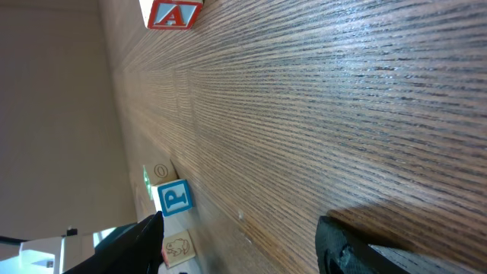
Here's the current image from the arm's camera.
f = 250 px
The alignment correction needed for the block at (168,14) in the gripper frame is 4.4 cm to the left and 7.6 cm up.
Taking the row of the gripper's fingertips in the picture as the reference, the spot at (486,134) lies above it.
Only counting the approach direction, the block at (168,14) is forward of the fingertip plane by 9.0 cm.
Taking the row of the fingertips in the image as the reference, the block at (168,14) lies above it.
